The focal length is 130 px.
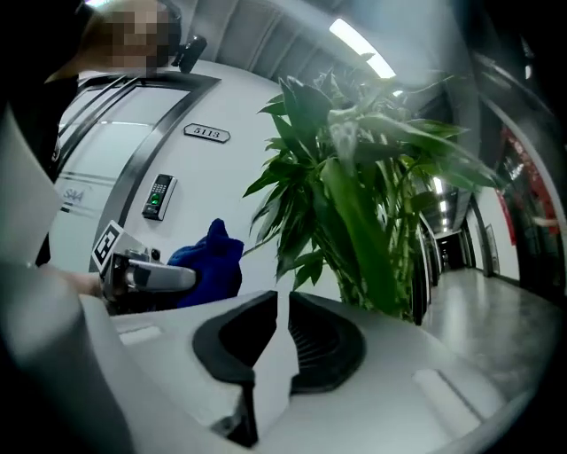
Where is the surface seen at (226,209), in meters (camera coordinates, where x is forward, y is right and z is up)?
(0.600, -0.272, 0.081)

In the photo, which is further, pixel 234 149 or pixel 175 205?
pixel 234 149

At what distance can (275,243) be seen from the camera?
64.4cm

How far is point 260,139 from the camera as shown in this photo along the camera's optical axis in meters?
0.869

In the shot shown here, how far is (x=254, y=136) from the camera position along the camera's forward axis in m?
0.849

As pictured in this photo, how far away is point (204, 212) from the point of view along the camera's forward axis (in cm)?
54.7

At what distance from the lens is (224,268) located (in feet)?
0.433

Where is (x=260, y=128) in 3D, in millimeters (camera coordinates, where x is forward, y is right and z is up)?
(913, -190, 784)

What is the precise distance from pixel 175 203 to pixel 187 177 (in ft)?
0.486

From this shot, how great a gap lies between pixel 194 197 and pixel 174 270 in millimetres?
556

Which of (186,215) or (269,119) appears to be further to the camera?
(269,119)

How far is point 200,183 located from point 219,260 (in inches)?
24.03

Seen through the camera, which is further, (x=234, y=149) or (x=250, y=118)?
(x=250, y=118)

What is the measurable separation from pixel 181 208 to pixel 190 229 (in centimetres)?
10.5

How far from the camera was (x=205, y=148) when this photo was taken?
0.640 m

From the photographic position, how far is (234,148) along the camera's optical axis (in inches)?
28.88

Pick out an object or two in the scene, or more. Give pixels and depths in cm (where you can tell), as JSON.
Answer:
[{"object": "plant", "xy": [354, 205]}, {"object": "cloth", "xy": [208, 262], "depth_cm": 13.1}, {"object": "keypad", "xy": [159, 195]}]

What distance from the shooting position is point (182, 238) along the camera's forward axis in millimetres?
473
